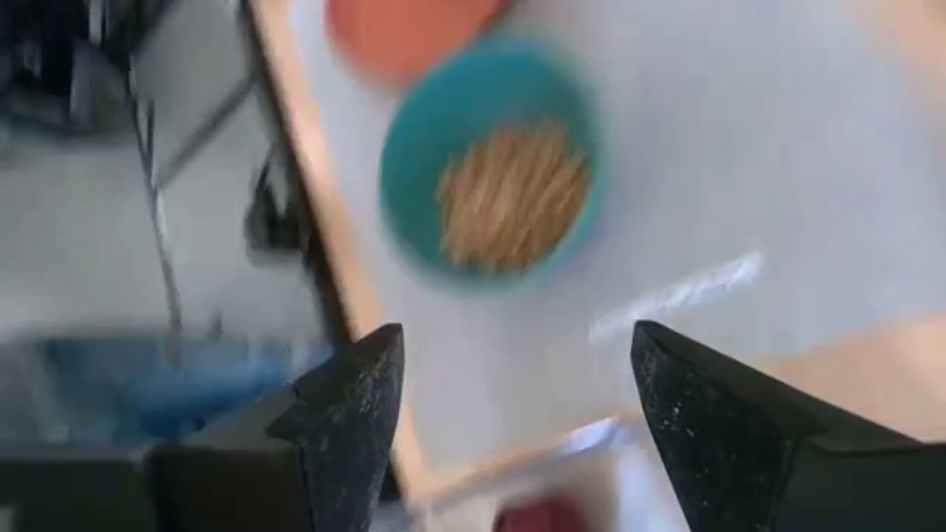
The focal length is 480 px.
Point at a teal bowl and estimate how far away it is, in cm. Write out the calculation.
Location: (500, 86)
Endpoints: (490, 39), (490, 282)
Span in pixels = 282 − 39 = 243 px
Physical span ≈ 14.9 cm
Depth = focal length × physical span / span in pixels = 480 × 14.9 / 243 = 29.4 cm
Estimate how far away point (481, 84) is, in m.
0.311
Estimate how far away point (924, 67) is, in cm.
23.5
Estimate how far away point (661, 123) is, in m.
0.297
